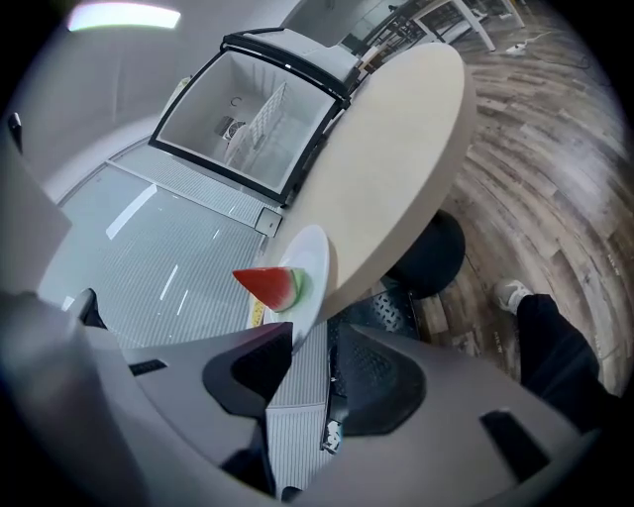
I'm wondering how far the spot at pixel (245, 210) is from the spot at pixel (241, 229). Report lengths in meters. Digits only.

0.187

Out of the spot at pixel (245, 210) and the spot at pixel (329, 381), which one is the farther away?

spot at pixel (245, 210)

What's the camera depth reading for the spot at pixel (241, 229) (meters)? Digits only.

1.011

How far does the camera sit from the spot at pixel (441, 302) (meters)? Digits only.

0.572

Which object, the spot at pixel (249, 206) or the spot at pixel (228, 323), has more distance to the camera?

spot at pixel (249, 206)

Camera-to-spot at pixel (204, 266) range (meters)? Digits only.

0.749

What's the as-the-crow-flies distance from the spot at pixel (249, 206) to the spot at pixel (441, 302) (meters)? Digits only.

1.417

